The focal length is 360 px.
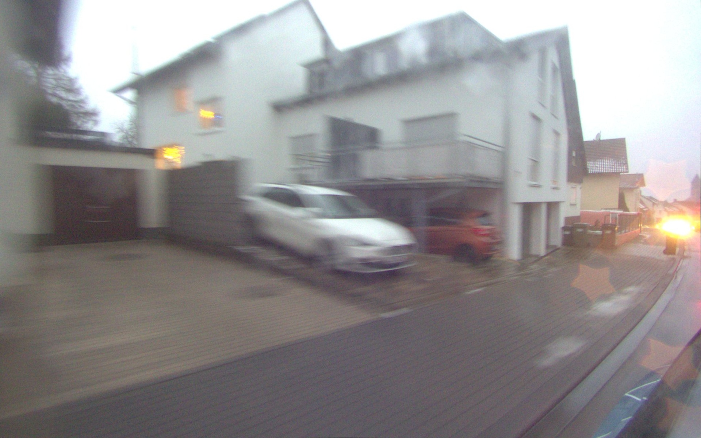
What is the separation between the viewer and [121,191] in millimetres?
11013

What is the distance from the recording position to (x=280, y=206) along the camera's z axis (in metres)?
7.94

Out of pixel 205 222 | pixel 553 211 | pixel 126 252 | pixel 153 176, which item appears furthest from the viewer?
pixel 553 211

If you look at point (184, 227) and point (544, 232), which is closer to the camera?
point (184, 227)

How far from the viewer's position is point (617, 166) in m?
41.1

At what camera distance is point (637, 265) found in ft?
36.3

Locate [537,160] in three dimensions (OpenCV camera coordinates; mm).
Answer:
(6976, -1904, 13192)

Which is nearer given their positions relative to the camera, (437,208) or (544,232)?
(437,208)

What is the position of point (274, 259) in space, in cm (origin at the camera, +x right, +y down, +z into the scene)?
(-139, 84, 707)

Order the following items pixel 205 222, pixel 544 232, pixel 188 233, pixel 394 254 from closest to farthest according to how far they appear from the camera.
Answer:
pixel 394 254, pixel 205 222, pixel 188 233, pixel 544 232

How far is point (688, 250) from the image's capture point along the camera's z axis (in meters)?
15.1

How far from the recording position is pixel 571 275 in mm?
8748

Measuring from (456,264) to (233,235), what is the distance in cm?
535

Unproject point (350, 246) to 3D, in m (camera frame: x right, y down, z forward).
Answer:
(0.08, 0.54, 6.40)

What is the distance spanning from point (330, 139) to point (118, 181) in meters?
6.56

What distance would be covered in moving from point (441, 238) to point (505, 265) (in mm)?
1736

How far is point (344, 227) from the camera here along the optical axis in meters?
6.58

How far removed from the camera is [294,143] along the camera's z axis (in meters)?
16.9

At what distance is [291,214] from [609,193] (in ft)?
153

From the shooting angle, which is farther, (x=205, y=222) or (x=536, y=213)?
(x=536, y=213)

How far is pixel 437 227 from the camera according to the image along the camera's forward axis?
9818 mm

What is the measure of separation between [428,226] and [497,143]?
10.5ft

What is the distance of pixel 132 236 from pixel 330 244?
7.79m
